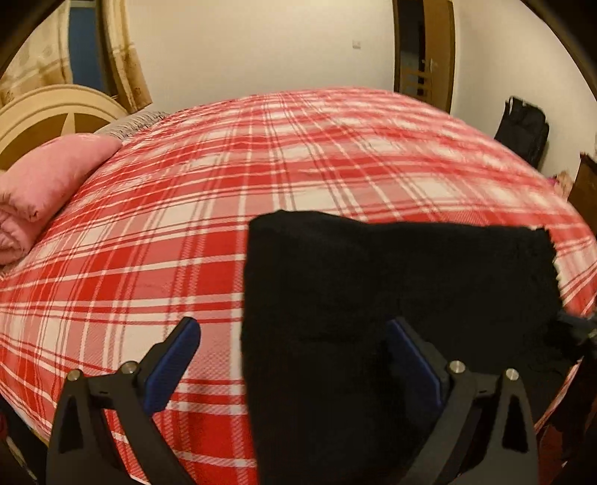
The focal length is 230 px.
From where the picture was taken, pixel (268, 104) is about 30.5 inches away.
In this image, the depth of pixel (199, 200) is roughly 10.8 inches.
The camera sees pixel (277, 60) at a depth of 57.6 inches.
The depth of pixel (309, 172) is 12.4 inches.
